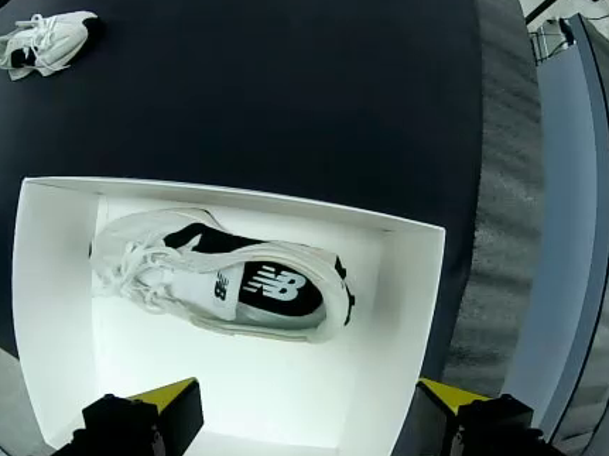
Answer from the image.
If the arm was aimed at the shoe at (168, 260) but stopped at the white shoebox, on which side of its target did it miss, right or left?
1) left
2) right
2) right
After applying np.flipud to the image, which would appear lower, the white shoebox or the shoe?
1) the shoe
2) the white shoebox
1) the shoe
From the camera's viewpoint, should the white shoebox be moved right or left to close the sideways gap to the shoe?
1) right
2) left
2) left
